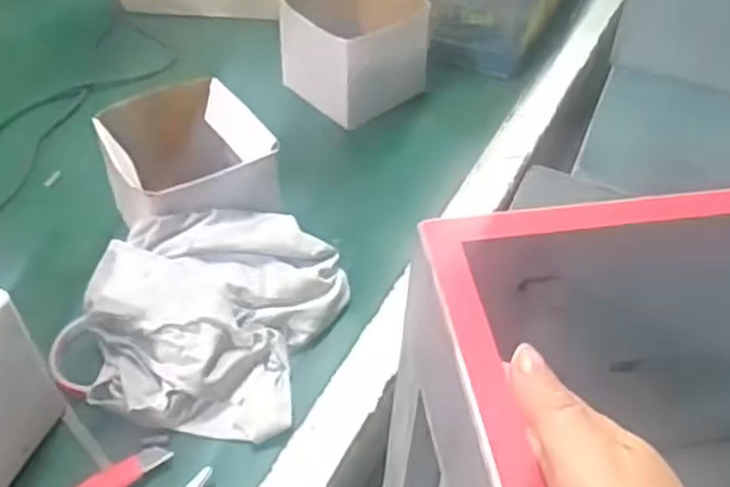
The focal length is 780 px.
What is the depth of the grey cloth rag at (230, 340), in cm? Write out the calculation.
Edges: (83, 303), (348, 303)
Actual span ≈ 22.7 cm
Span in the image = 348 - 83 = 265 px
Distance from the camera = focal length · actual span / span in the image = 780 · 22.7 / 265 = 66.8 cm
